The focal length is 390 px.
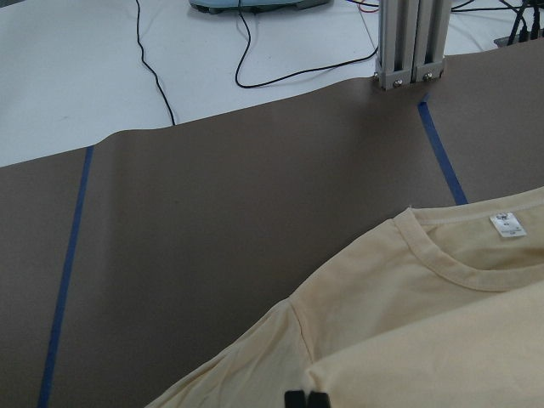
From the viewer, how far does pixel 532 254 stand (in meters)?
0.320

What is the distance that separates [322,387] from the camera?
19.3 centimetres

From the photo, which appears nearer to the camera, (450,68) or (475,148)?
(475,148)

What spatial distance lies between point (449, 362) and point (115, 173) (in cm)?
40.1

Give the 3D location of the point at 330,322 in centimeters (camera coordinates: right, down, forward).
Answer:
(4.8, 10.0, 32.7)

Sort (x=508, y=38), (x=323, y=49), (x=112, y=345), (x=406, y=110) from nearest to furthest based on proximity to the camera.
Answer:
(x=112, y=345) < (x=406, y=110) < (x=508, y=38) < (x=323, y=49)

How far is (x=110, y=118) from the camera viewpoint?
68.9 cm

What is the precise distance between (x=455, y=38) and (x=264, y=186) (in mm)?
428

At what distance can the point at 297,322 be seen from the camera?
330 mm

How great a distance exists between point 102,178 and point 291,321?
29.1 cm

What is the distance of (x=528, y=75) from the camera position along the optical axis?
16.27 inches

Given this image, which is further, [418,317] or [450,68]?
[450,68]

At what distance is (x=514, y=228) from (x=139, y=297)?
0.343 meters

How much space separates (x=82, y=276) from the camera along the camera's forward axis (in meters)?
0.404

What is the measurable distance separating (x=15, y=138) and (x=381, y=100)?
0.654 m

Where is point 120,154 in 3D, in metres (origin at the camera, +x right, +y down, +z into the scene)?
(-0.188, -0.060, 0.484)

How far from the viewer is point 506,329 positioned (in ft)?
0.738

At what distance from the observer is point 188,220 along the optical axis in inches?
16.19

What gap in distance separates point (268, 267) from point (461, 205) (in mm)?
184

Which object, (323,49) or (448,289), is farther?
(323,49)

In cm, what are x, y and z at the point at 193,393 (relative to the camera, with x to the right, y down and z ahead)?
(-6.4, 15.4, 31.7)

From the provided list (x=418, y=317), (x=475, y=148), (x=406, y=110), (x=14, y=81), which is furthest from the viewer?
(x=14, y=81)

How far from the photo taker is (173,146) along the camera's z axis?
472mm
